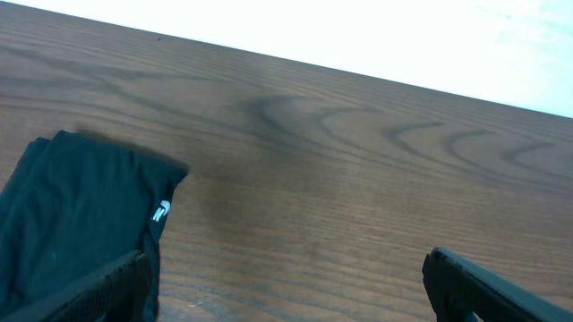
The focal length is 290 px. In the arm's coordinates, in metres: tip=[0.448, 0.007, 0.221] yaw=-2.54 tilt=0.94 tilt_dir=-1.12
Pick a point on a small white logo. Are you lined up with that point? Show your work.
Small white logo: pixel (164, 208)
Spot straight below the gripper: (239, 294)
Gap right in the picture ≈ -0.087 m
Gap up in the picture ≈ 0.079 m
Picture right, in the arm's axes = (cos(yaw), sin(yaw)) = (cos(-2.54), sin(-2.54)) = (-0.824, -0.566)
Picture up, in the arm's axes = (-sin(yaw), cos(yaw)) = (0.566, -0.824)
Move = gap right × picture right + gap up × picture up = -0.087 × (-0.824, -0.566) + 0.079 × (0.566, -0.824) = (0.116, -0.016) m
Goal = tip + move = (0.448, 0.007) + (0.116, -0.016) = (0.564, -0.009) m
Distance to move = √(0.116² + (-0.016)²) = 0.117 m
Lined up (within 0.02 m)? 0.117 ≥ 0.02, so no
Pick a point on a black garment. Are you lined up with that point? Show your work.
Black garment: pixel (88, 188)
Spot straight below the gripper: (239, 294)
Gap right in the picture ≈ -0.163 m
Gap up in the picture ≈ 0.093 m
Picture right, in the arm's axes = (cos(yaw), sin(yaw)) = (cos(-2.54), sin(-2.54)) = (-0.824, -0.566)
Picture up, in the arm's axes = (-sin(yaw), cos(yaw)) = (0.566, -0.824)
Move = gap right × picture right + gap up × picture up = -0.163 × (-0.824, -0.566) + 0.093 × (0.566, -0.824) = (0.187, 0.016) m
Goal = tip + move = (0.448, 0.007) + (0.187, 0.016) = (0.635, 0.023) m
Distance to move = √(0.187² + 0.016²) = 0.188 m
Lined up (within 0.02 m)? 0.188 ≥ 0.02, so no
